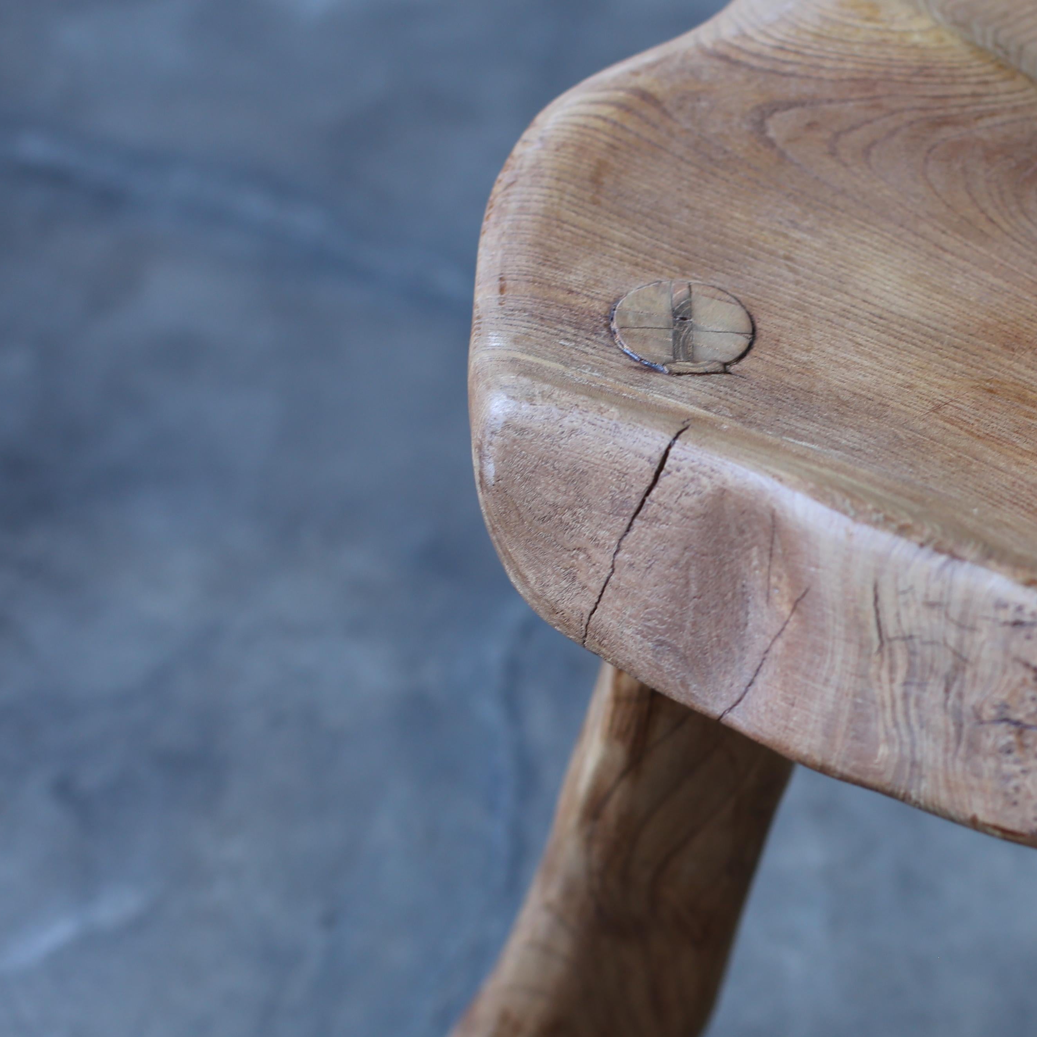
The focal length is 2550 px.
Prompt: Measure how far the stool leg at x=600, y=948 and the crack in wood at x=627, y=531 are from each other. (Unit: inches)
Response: 7 inches or so.

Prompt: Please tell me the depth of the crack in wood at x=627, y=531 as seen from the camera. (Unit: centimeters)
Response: It's roughly 49 centimeters from the lens.

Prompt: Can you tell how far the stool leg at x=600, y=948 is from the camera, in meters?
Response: I'd estimate 0.65 meters.

